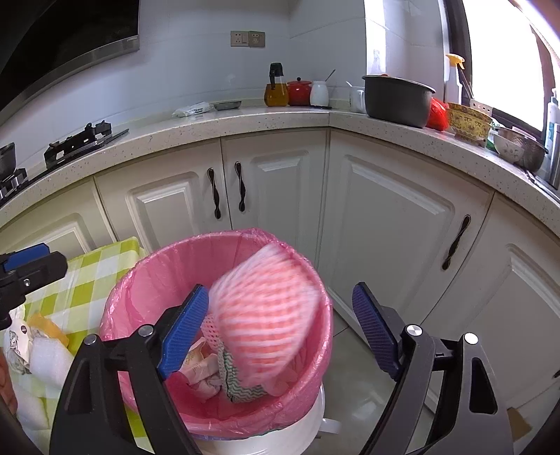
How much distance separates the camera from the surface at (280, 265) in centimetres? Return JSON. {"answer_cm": 20.5}
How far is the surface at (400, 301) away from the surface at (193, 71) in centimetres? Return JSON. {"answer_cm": 115.7}
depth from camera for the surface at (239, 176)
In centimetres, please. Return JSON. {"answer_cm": 48.6}
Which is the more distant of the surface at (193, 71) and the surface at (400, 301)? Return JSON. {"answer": "surface at (193, 71)"}
